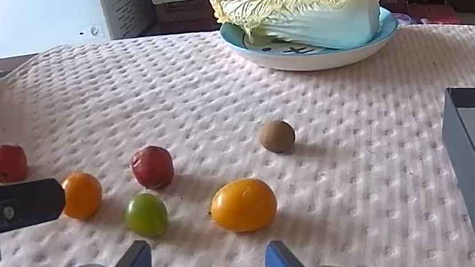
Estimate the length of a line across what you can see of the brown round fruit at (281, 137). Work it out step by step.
Actual size ≈ 2.7 cm
Endpoints: (259, 137), (294, 137)
Apparent size = 294 − 259 = 35 px
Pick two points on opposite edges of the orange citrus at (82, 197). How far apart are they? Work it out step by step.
Actual size ≈ 3.3 cm
Endpoints: (81, 172), (83, 219)
Apparent size = √((83 − 81)² + (219 − 172)²) = 47 px
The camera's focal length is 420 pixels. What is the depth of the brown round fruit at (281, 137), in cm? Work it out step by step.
Distance from the camera = focal length × actual size / apparent size = 420 × 2.7 / 35 = 32.4 cm
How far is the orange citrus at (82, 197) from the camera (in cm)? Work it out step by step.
Distance from the camera = focal length × actual size / apparent size = 420 × 3.3 / 47 = 29.5 cm
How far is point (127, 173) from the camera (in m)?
0.33
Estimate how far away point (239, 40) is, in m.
0.49
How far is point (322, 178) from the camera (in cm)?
28.2
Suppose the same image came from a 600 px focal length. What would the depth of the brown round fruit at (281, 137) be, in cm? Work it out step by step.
Distance from the camera = focal length × actual size / apparent size = 600 × 2.7 / 35 = 46.3 cm
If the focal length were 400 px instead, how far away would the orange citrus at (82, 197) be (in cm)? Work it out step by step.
Distance from the camera = focal length × actual size / apparent size = 400 × 3.3 / 47 = 28.1 cm
